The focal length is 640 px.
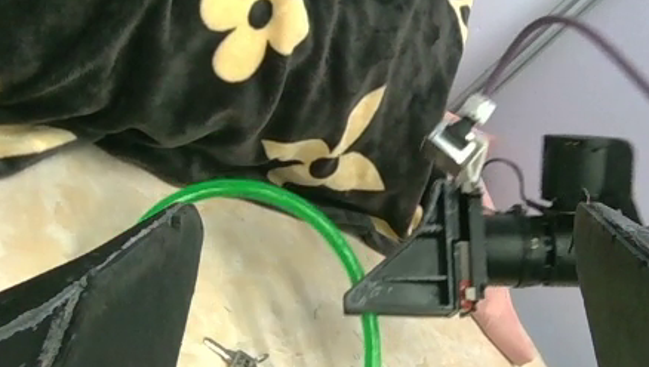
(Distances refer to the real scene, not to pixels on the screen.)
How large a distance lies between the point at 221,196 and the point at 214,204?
0.010 m

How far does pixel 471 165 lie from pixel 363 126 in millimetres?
144

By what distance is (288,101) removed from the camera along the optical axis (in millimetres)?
545

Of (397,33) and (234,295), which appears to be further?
(397,33)

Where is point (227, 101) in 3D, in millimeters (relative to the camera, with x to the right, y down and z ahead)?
(-74, -64, 502)

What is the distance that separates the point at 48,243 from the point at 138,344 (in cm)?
36.3

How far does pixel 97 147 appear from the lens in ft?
1.757

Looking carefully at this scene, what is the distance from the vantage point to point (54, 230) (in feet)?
1.494

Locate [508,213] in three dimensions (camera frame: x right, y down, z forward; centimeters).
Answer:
(14.6, 2.4, 49.7)

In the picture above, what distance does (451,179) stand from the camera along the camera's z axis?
20.65 inches

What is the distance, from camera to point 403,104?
0.649 metres

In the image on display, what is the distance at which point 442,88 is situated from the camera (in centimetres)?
67.7

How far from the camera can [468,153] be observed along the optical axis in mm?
506

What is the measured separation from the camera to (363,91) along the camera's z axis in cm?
59.5

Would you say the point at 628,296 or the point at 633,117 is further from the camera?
the point at 633,117

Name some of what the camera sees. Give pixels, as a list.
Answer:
- cable (374, 342)

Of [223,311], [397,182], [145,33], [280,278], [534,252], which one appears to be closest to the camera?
[145,33]

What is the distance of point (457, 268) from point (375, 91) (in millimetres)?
212
